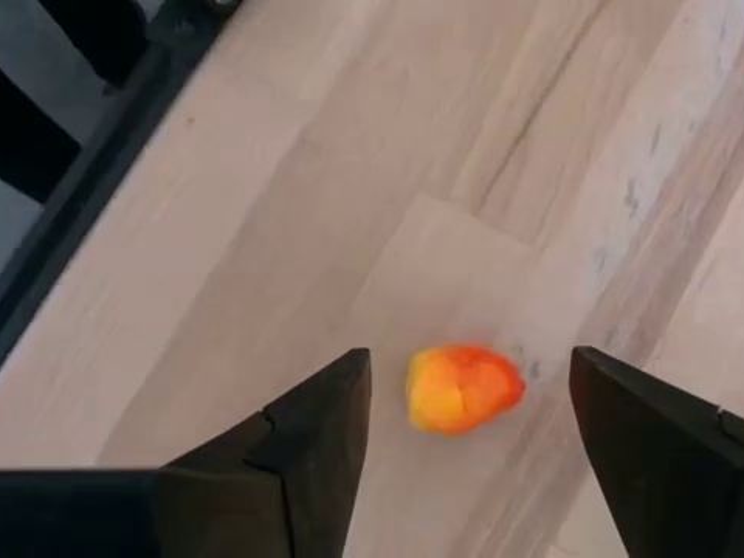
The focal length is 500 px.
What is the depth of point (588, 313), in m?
0.165
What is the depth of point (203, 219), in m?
0.171
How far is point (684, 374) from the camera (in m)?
0.163
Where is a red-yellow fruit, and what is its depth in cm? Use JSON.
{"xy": [464, 388], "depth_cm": 13.9}
